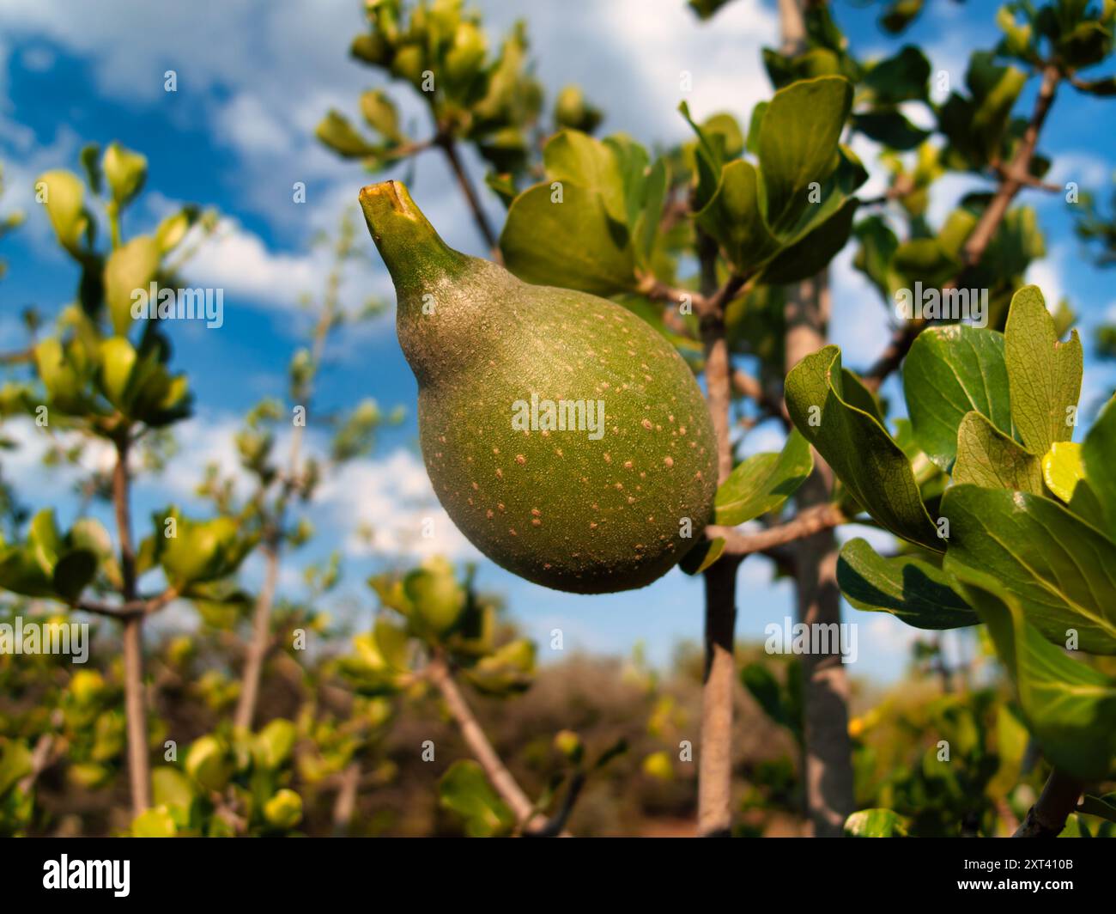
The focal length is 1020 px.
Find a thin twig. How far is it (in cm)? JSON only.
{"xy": [715, 573], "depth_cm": 20.9}
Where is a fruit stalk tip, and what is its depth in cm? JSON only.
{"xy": [402, 231], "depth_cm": 17.9}
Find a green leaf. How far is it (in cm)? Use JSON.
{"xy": [858, 447], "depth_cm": 15.0}
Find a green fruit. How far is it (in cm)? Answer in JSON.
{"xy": [545, 416], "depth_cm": 17.5}
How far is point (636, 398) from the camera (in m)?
0.180
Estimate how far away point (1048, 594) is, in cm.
14.3
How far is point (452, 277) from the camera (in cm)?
18.4
